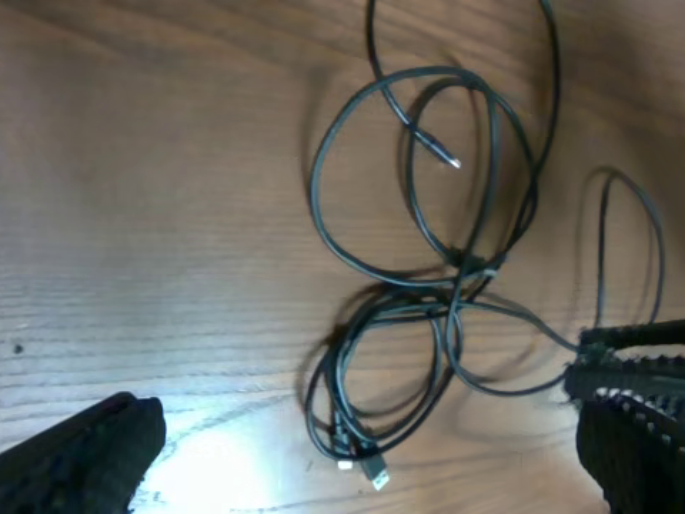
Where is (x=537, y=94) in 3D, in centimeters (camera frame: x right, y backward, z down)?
(14.3, -33.1, -11.9)

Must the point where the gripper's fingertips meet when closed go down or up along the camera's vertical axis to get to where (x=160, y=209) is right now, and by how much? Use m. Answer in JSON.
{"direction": "up", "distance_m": 0.058}

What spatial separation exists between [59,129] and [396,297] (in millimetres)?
201

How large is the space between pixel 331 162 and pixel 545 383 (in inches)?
10.17

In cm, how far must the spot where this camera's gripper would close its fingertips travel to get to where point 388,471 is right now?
25.1

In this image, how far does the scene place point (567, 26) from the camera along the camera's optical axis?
0.335m

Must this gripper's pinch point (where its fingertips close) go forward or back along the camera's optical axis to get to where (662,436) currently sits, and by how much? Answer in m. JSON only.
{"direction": "back", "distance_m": 0.022}

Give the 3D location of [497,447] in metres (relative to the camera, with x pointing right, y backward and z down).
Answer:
(0.123, -0.359, 0.151)

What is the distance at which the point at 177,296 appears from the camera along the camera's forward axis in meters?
0.246

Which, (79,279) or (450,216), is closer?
(79,279)

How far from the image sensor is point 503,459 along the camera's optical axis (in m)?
0.363

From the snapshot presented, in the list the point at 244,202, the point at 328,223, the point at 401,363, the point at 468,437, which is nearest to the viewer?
the point at 244,202

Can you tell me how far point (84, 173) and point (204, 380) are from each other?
0.395 feet

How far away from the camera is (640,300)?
0.415 meters

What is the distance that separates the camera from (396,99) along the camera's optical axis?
28.3 centimetres

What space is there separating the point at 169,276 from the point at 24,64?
4.35 inches

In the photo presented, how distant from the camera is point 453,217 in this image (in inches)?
12.32

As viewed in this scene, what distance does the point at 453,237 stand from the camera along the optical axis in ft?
1.034

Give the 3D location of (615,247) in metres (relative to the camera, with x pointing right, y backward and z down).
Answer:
(0.240, -0.390, -0.008)

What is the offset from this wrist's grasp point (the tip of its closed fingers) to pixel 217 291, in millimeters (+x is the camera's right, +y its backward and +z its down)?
(-72, -159, -15)

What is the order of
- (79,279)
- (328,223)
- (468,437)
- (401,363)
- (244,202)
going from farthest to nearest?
(468,437) > (401,363) > (328,223) > (244,202) > (79,279)

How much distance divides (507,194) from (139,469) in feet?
0.971

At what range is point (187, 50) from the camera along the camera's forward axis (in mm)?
233

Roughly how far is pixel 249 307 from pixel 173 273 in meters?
0.044

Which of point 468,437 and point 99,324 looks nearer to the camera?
point 99,324

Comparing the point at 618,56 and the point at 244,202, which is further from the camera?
the point at 618,56

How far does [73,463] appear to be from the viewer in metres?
0.076
